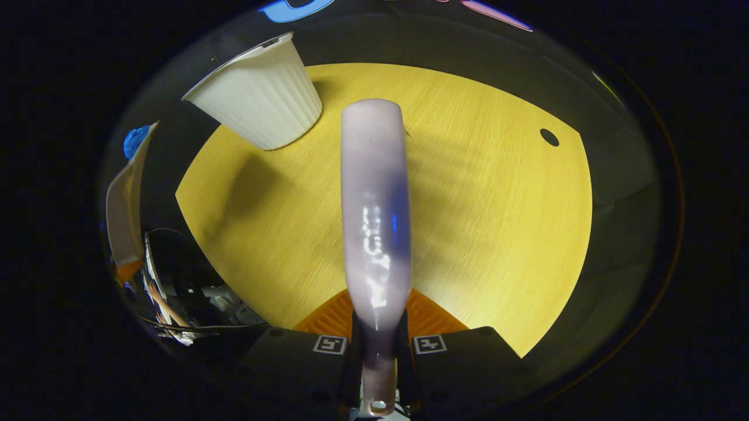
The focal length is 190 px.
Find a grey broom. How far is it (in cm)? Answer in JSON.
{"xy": [374, 210], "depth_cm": 9.0}
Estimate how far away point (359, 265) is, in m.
0.09
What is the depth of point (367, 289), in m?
0.09
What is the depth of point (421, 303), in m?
0.10
